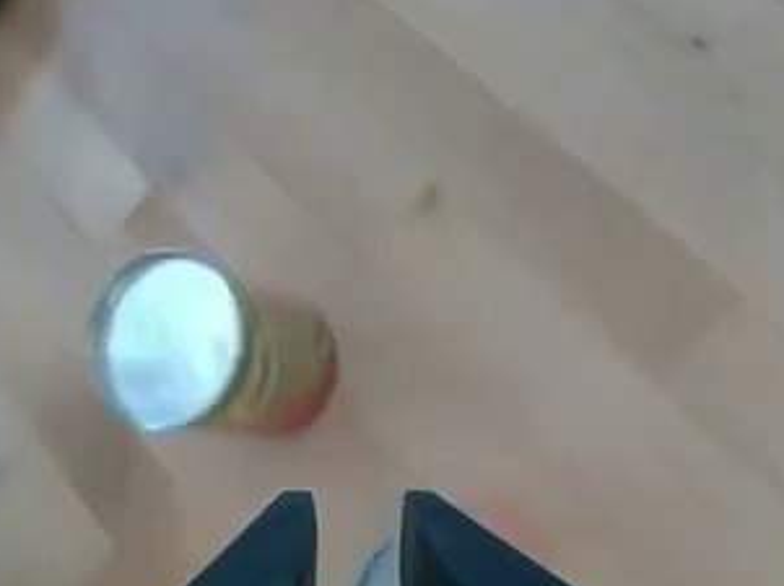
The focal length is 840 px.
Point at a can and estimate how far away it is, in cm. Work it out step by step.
Pixel: (214, 348)
Endpoints: (214, 263), (214, 426)
Apparent span = 426 - 263 = 163 px
Real span ≈ 5.9 cm
Depth = focal length * real span / apparent span = 840 * 5.9 / 163 = 30.4 cm
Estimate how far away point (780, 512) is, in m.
0.312
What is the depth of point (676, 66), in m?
0.344
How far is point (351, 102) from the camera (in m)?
0.404
